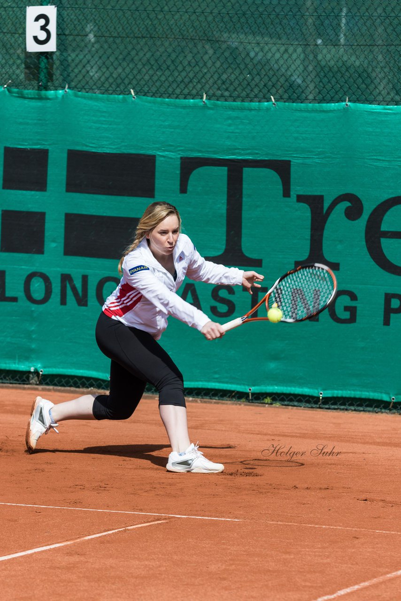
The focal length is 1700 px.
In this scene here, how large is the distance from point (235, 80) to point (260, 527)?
13.1 meters

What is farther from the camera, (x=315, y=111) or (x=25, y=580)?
(x=315, y=111)

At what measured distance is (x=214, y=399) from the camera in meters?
15.1

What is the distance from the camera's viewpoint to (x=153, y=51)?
54.9 feet

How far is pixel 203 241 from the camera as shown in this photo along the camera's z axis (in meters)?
14.9

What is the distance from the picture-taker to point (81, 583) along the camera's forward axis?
18.4ft

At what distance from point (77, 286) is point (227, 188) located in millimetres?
1646

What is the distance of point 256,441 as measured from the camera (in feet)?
39.1

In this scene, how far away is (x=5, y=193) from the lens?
15.7 meters

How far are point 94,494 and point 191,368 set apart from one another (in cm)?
663

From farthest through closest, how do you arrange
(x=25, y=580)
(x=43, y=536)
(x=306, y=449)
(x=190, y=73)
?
(x=190, y=73) > (x=306, y=449) > (x=43, y=536) > (x=25, y=580)

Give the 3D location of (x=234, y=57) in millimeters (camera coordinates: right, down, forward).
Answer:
(321, -2293, 16016)

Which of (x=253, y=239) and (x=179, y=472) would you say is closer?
(x=179, y=472)

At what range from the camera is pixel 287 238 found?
47.8ft

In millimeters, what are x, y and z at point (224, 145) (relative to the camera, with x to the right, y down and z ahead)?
(212, -1362, 14898)

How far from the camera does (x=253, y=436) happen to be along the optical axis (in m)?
12.3

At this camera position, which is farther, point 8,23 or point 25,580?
point 8,23

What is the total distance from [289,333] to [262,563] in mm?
8489

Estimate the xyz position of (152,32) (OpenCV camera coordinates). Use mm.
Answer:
(-467, -2604, 16469)

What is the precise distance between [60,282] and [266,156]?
7.30 ft

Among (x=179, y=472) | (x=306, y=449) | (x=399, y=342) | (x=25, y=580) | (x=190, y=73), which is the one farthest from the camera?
(x=190, y=73)

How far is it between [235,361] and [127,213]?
167 cm

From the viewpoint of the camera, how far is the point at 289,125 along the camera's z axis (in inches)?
579
